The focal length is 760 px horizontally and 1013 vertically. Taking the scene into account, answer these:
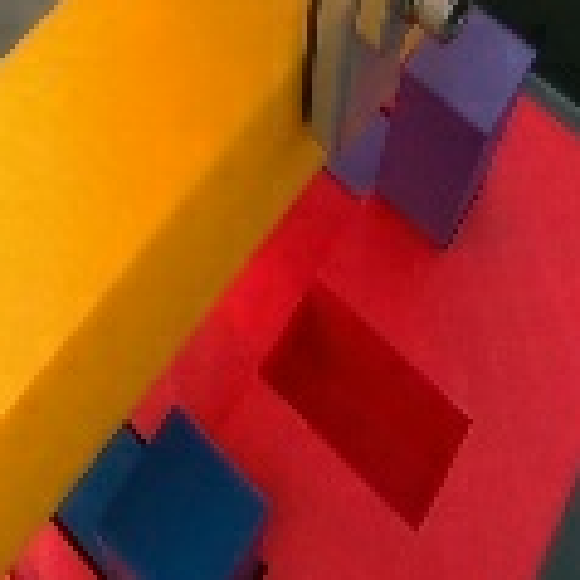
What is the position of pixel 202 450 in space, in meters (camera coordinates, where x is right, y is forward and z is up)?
(-0.022, 0.189, -0.029)

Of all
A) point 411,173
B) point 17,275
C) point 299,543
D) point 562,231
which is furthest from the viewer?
point 562,231

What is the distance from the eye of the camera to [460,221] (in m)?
0.273

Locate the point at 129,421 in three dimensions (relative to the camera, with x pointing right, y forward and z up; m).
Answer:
(-0.054, 0.255, -0.033)

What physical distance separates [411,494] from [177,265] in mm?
184

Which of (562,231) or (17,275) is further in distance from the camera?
(562,231)

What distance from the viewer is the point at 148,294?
11.9 centimetres

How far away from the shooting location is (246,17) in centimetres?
12.7

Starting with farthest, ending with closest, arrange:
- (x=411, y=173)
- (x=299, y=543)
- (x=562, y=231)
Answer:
(x=562, y=231) > (x=411, y=173) > (x=299, y=543)

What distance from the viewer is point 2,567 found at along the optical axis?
0.123 meters

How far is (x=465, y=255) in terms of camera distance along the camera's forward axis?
27.4 cm

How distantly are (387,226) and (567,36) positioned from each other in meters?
0.135

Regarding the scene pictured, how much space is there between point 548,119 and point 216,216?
205mm

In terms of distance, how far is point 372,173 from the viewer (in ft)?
0.962

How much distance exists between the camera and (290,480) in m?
0.243

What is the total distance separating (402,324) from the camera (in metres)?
0.264

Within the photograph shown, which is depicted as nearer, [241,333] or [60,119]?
[60,119]

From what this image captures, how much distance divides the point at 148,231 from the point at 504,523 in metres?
0.169

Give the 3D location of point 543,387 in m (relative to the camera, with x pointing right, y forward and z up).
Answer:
(0.082, 0.260, -0.023)

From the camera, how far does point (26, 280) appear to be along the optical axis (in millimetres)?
107

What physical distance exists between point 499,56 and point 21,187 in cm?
16.7

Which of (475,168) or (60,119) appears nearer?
(60,119)
